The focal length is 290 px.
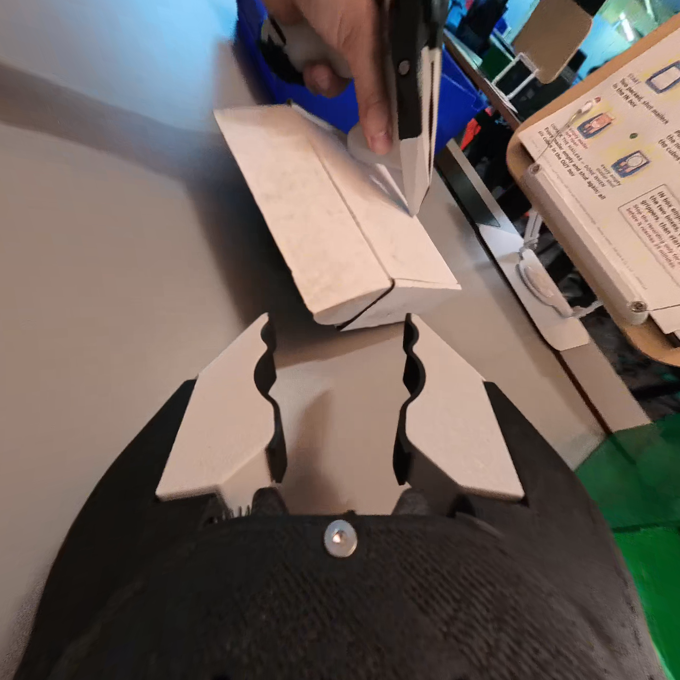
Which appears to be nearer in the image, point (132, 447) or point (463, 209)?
point (132, 447)

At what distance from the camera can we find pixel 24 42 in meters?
0.19

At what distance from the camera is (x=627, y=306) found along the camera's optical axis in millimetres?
289

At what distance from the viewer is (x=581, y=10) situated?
1.25 m

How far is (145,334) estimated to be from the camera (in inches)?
5.90

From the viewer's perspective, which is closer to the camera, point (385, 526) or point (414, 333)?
point (385, 526)

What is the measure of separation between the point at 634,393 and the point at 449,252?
180.9cm

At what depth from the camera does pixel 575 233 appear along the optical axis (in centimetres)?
31.4

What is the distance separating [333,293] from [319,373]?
64mm

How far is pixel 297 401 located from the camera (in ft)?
0.57

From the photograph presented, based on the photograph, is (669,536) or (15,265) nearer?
(15,265)

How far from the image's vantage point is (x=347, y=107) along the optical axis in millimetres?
333

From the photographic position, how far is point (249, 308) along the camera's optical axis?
0.19m

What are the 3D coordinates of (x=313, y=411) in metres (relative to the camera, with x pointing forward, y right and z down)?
(0.177, -0.017, 0.044)

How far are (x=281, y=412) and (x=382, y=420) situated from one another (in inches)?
2.84

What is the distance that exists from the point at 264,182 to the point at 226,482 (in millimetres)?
162

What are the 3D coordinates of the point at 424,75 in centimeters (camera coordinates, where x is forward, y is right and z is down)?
(17.0, 5.0, -15.7)

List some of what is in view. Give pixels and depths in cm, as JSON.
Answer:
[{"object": "white mailer box", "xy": [323, 228], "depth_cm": 16.6}, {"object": "grey table", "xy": [92, 276], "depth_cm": 14.9}, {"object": "blue bin", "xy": [452, 99], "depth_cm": 36.7}]
